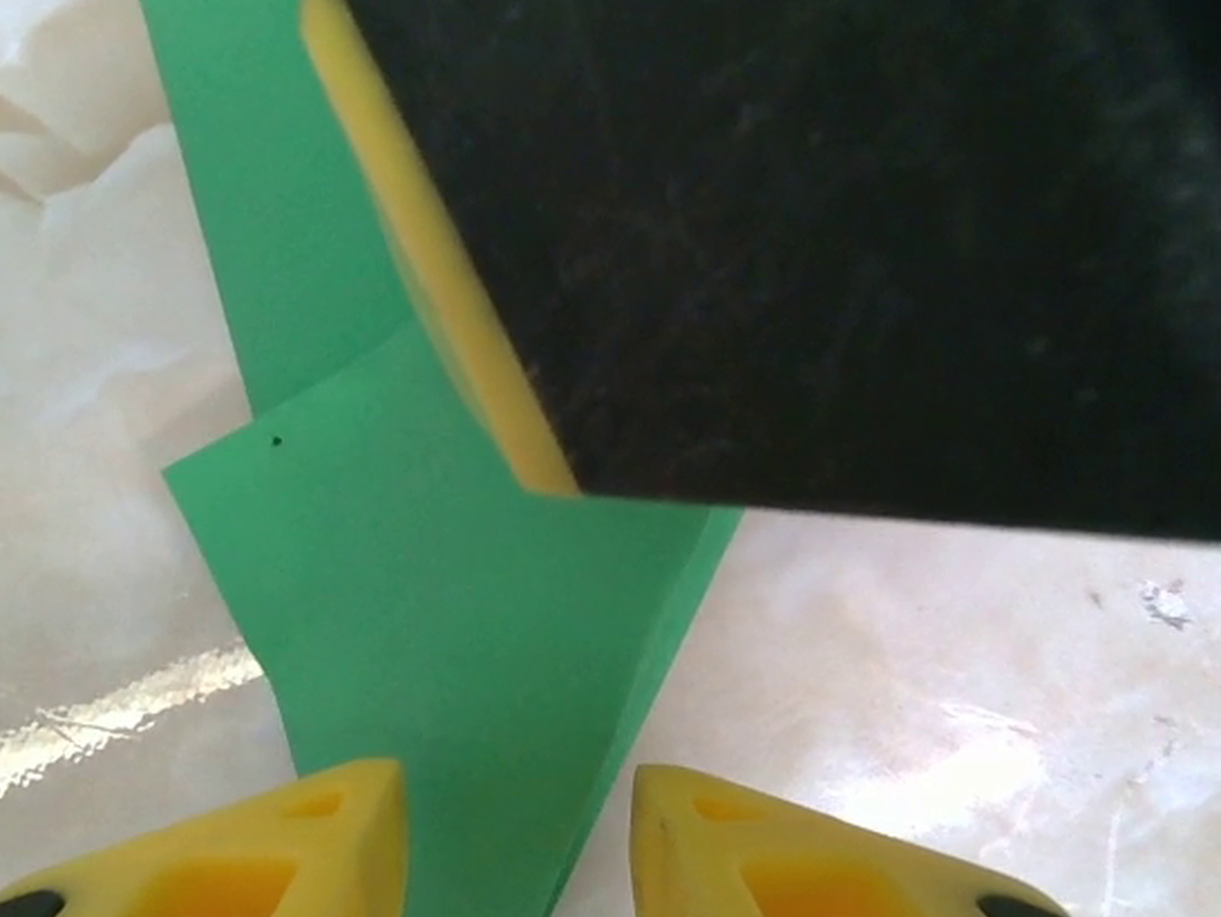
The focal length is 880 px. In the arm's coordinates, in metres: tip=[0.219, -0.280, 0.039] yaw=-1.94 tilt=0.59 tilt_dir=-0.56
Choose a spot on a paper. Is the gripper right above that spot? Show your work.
Paper: pixel (448, 620)
Where the gripper would land: (495, 752)
Error right in the image ≈ -0.006 m
Error up in the image ≈ 0.018 m
Image right, in the arm's axes = (cos(yaw), sin(yaw)) = (cos(-1.94), sin(-1.94)) = (-0.361, -0.933)
Image up, in the arm's axes = (-sin(yaw), cos(yaw)) = (0.933, -0.361)
Move = error right * image right + error up * image up = -0.006 * (-0.361, -0.933) + 0.018 * (0.933, -0.361) = (0.019, -0.001) m
Target = tip + move = (0.219, -0.280) + (0.019, -0.001) = (0.238, -0.281) m
Length of the move = sqrt(0.019^2 + (-0.001)^2) = 0.019 m
Lined up (within 0.02 m)? 0.019 < 0.02, so yes
